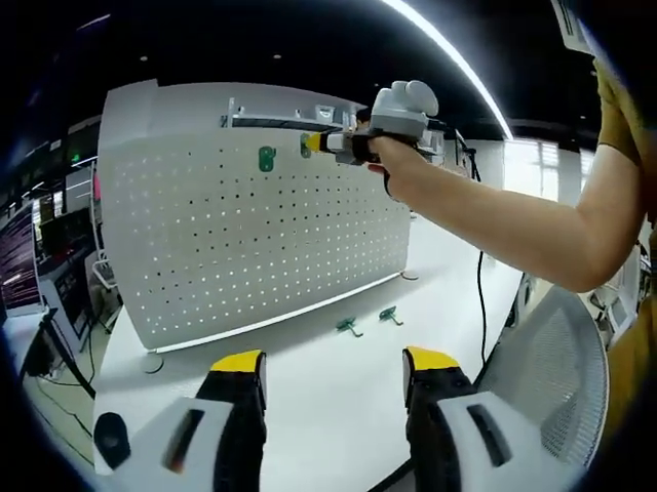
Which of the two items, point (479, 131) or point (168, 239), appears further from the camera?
point (479, 131)

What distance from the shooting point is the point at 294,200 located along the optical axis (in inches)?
14.99

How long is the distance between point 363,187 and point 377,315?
28.4 centimetres

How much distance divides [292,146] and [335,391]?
401 mm

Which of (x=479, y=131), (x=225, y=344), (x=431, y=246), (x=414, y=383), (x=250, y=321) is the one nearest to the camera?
(x=414, y=383)

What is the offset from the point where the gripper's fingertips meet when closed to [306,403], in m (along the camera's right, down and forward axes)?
(-0.033, 0.156, 0.114)

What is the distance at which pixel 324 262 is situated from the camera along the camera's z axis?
460 millimetres

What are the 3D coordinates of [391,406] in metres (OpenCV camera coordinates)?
(0.079, 0.209, 0.228)

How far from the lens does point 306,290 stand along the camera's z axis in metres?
0.449

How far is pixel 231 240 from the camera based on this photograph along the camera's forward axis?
331 millimetres

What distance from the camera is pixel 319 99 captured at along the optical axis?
2849mm

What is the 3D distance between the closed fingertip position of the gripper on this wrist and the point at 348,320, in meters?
0.297

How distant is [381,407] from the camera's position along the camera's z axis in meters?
0.228

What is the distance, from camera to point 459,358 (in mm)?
294

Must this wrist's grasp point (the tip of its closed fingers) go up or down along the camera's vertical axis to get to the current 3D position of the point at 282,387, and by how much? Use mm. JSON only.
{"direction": "down", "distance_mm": 148}

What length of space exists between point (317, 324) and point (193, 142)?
39.8cm

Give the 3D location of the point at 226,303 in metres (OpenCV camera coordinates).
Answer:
(-0.192, 0.096, 0.349)

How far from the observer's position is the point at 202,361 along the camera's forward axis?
290 millimetres

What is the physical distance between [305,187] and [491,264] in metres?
0.751

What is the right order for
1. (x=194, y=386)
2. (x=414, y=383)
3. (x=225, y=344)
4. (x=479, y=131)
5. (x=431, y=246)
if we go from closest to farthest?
(x=414, y=383), (x=194, y=386), (x=225, y=344), (x=431, y=246), (x=479, y=131)

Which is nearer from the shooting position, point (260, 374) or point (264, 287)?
point (260, 374)

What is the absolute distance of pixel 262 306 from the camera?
0.395m

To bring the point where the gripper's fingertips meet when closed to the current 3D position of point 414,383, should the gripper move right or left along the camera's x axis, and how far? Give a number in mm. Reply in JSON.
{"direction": "right", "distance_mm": 33}

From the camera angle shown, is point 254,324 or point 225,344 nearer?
point 225,344

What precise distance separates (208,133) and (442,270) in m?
0.732

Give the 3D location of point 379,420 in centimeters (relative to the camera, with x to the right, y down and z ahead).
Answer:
(5.9, 21.5, 20.7)

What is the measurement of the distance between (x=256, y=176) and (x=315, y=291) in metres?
0.267
